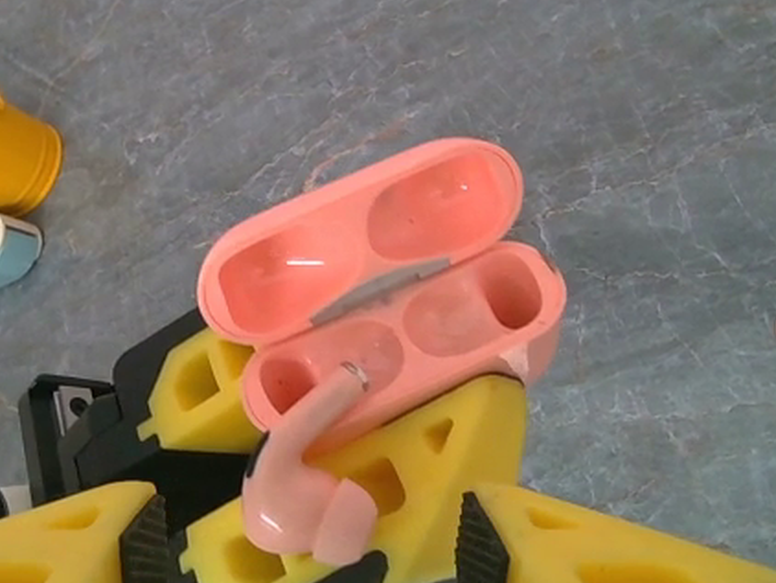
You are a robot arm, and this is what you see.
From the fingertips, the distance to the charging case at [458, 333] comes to 0.047 metres.
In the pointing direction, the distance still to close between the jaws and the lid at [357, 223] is 0.045 metres.
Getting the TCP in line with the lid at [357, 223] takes 0.008 metres to the right and 0.021 metres up.
